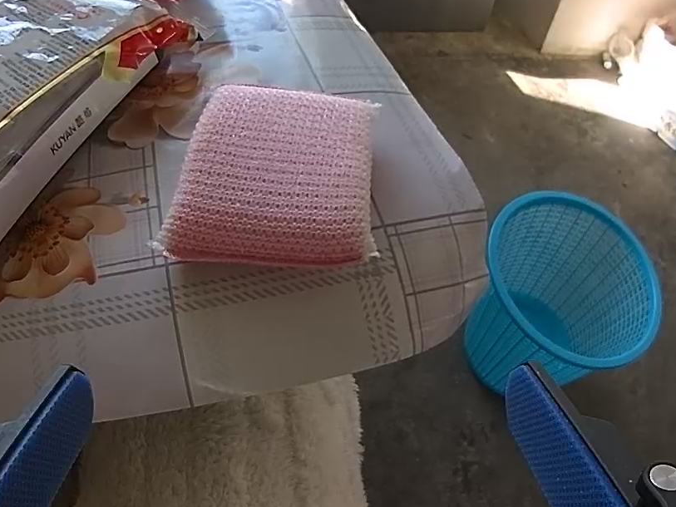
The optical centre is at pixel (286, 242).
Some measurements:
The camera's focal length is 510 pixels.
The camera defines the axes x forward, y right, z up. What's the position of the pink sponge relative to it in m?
0.201, -0.008, 0.019
